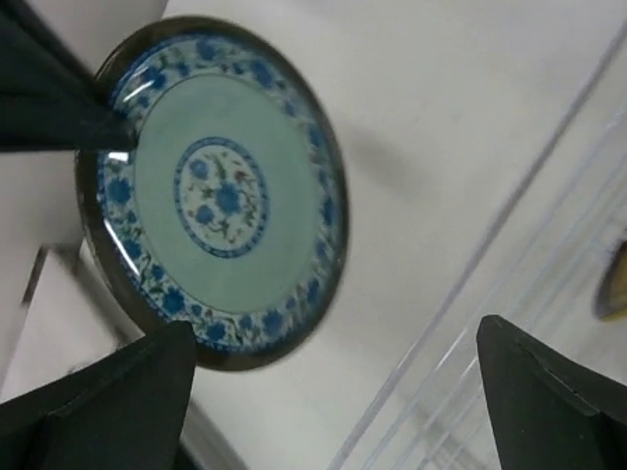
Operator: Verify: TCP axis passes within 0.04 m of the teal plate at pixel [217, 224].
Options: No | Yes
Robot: No
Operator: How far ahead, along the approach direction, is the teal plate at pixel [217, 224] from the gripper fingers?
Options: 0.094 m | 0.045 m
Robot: 0.094 m
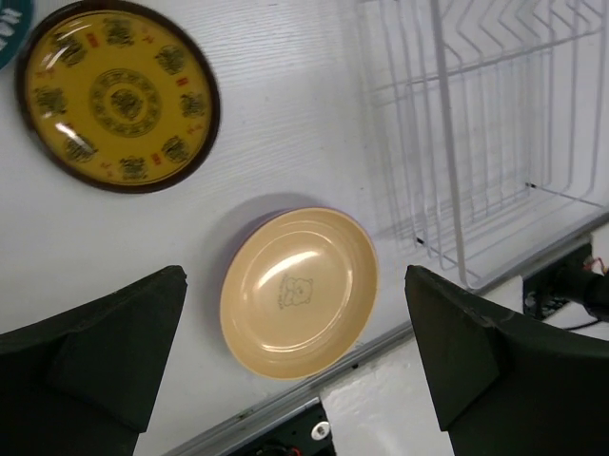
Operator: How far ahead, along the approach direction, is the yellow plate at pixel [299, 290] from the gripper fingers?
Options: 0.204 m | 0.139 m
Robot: 0.139 m
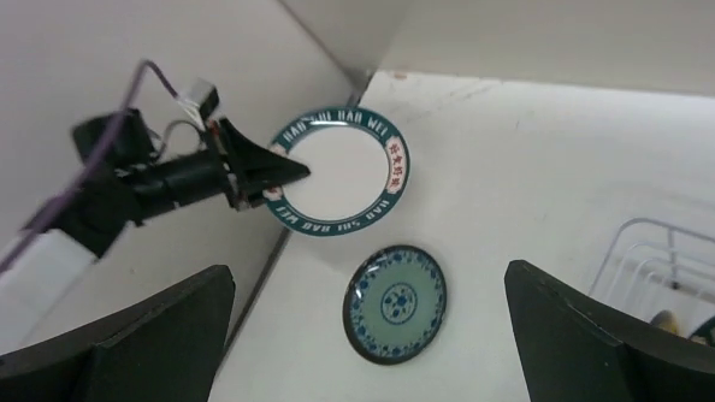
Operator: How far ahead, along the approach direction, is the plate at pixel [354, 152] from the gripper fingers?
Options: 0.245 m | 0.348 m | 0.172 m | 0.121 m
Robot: 0.348 m
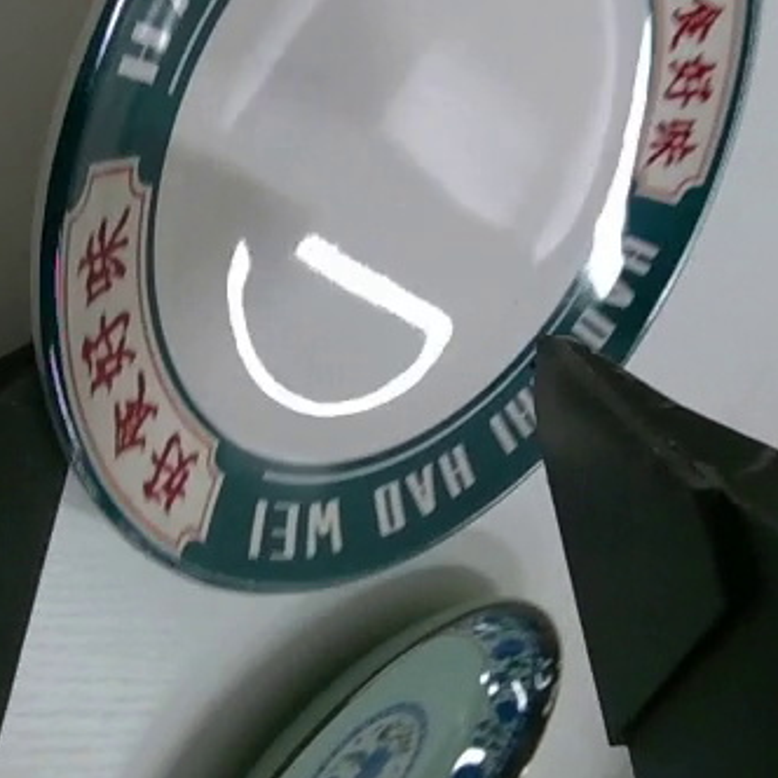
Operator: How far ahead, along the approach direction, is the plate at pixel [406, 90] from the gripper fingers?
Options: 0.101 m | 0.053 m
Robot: 0.053 m
